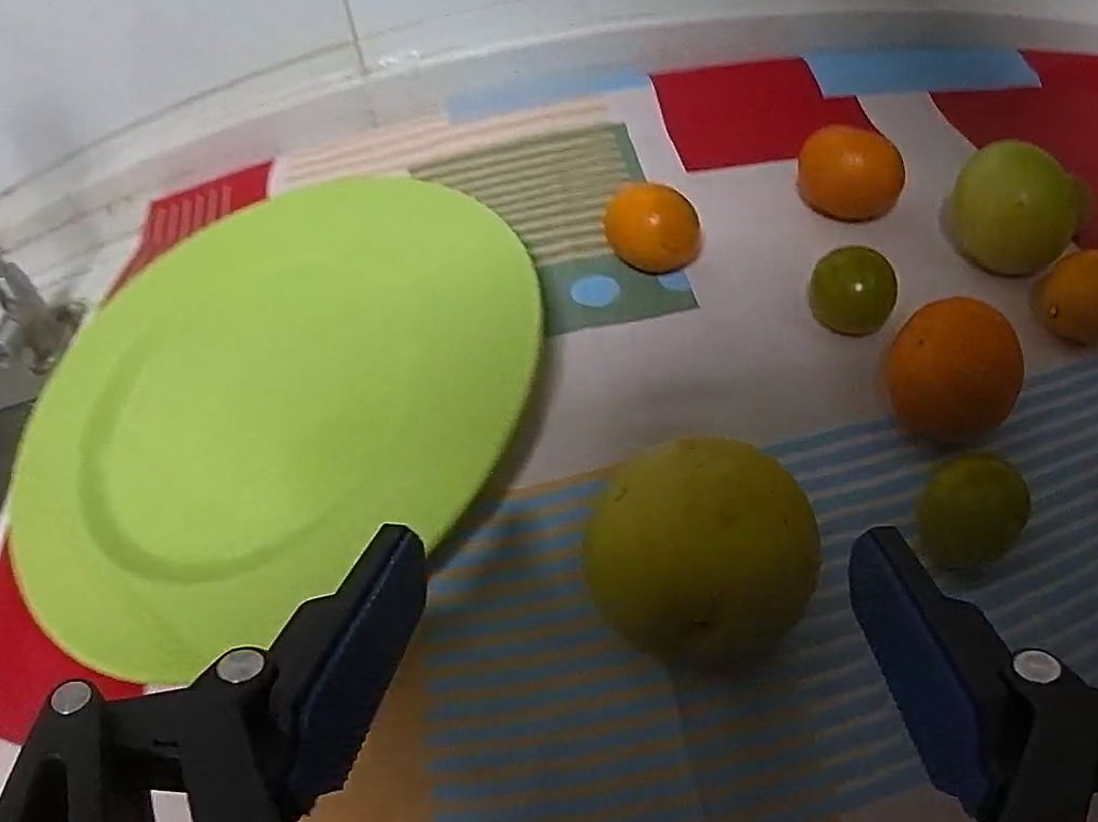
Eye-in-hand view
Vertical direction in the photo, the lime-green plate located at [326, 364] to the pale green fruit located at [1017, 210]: up.
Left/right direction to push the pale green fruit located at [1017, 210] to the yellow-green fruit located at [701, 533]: left.
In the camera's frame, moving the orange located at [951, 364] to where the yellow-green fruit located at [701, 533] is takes 69 mm left, 31 mm down and 39 mm back.
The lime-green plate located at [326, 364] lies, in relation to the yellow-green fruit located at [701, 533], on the left side of it in the image.
